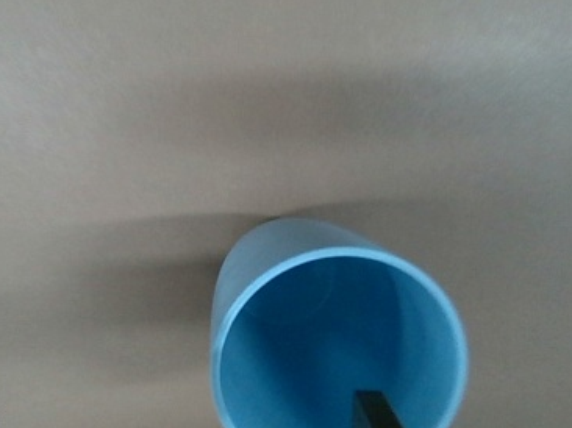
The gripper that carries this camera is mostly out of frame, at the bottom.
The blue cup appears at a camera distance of 275 mm.
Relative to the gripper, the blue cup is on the right.
